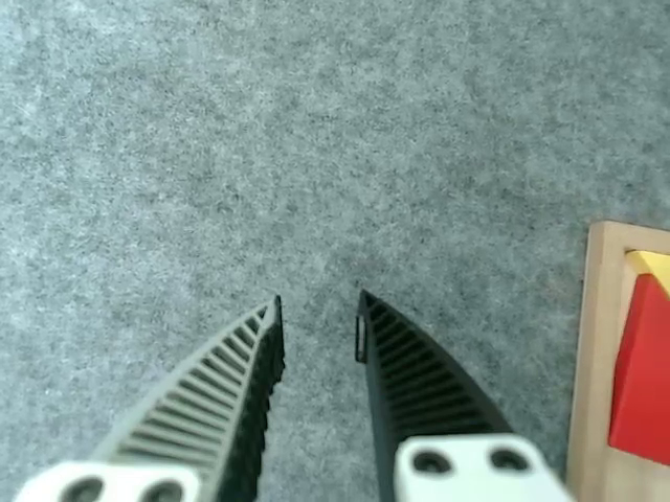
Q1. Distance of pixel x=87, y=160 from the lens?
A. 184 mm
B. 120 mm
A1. A. 184 mm

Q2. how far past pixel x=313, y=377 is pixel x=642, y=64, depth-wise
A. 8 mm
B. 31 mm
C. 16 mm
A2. B. 31 mm

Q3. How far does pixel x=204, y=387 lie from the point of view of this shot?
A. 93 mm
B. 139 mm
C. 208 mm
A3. A. 93 mm

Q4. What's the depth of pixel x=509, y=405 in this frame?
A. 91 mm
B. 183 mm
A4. B. 183 mm

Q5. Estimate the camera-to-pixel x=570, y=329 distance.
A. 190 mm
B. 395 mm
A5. A. 190 mm

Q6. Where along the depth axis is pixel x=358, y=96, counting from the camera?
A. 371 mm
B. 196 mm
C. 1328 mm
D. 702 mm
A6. B. 196 mm

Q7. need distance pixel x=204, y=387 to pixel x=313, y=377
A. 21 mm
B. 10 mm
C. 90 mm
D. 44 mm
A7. C. 90 mm

